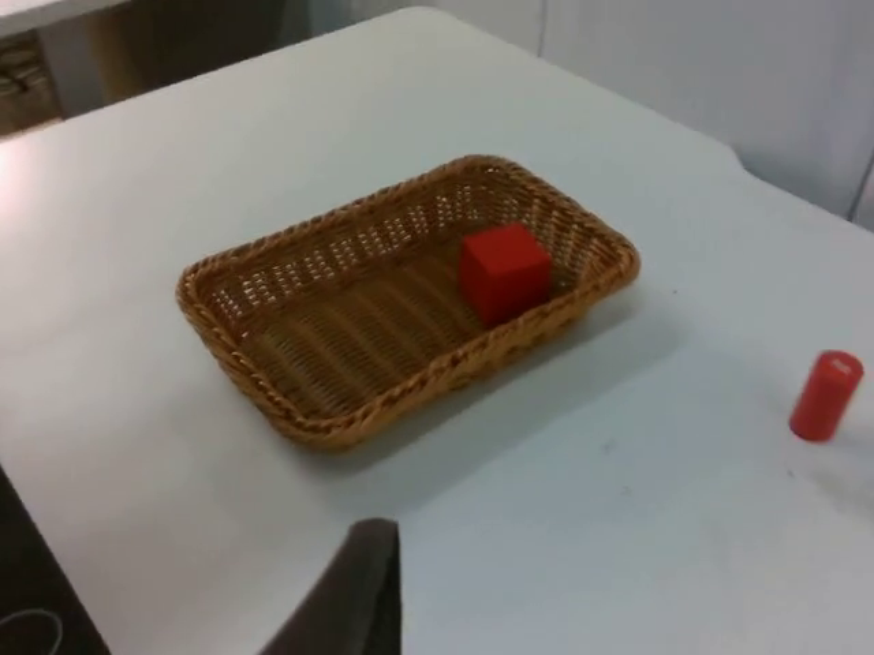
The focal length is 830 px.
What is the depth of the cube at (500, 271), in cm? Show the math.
Physical size ≈ 6.9 cm
Edges: (462, 291), (544, 250)
Size in pixels = sqrt((544 - 462)^2 + (291 - 250)^2) = 92 px
Depth = focal length * physical size / size in pixels = 830 * 6.9 / 92 = 62.2 cm
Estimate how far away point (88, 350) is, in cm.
61.5
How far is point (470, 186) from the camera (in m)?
0.686
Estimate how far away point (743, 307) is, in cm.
65.1
